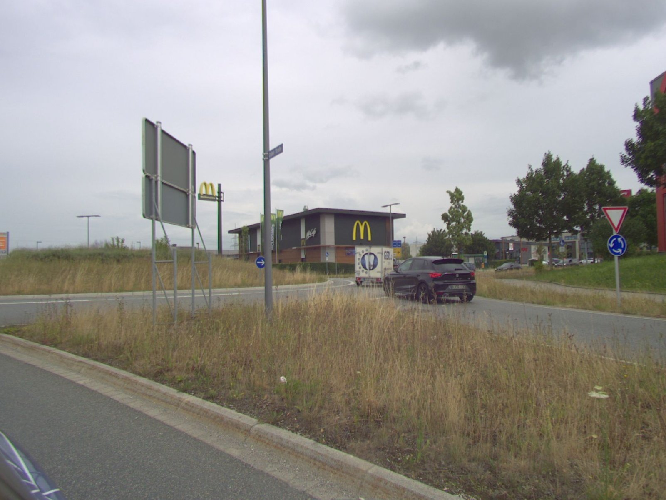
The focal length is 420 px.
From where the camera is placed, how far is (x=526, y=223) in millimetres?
28611

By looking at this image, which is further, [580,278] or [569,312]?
[580,278]

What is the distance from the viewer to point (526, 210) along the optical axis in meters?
28.2

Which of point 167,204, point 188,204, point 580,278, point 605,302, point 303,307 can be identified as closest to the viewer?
point 167,204

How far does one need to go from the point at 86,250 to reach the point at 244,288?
12276 mm

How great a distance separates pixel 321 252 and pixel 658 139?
4875 cm

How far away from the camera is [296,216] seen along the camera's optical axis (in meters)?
65.7

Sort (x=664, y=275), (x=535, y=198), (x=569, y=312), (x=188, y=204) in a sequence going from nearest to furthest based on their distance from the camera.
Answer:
(x=188, y=204) < (x=569, y=312) < (x=664, y=275) < (x=535, y=198)

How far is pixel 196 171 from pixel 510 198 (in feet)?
88.8

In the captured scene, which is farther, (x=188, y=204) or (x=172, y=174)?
(x=188, y=204)

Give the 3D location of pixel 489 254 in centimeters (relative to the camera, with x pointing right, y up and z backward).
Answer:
(2662, -71, -6963)

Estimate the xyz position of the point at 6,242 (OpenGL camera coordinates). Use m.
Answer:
(-47.79, 1.08, -62.36)

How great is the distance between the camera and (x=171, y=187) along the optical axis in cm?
770

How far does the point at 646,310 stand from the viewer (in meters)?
10.4

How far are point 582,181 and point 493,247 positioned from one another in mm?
43463

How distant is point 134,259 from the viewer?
23.0 m

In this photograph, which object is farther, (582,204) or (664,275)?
(582,204)

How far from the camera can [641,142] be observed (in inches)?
693

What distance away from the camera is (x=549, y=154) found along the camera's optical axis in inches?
1151

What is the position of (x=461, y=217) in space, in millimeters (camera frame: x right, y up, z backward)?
(8289, 2065, -26547)

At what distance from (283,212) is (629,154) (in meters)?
53.1

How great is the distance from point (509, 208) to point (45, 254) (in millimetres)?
29005

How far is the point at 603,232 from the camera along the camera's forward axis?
88.3 feet
